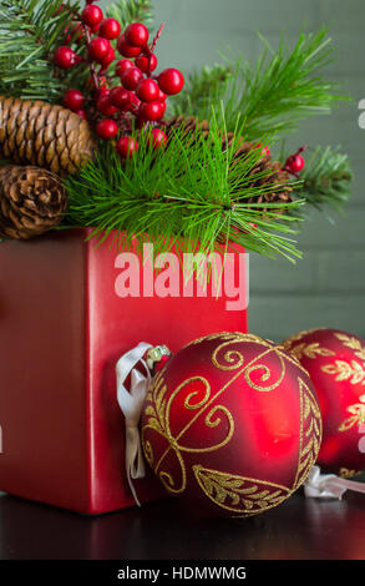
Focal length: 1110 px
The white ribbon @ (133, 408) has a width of 1.0 cm.
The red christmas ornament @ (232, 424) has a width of 8.2 cm.
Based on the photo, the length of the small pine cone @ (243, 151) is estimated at 7.2 cm.
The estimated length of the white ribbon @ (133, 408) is 7.7 cm.
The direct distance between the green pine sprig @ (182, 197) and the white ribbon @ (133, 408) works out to 10.9 cm.
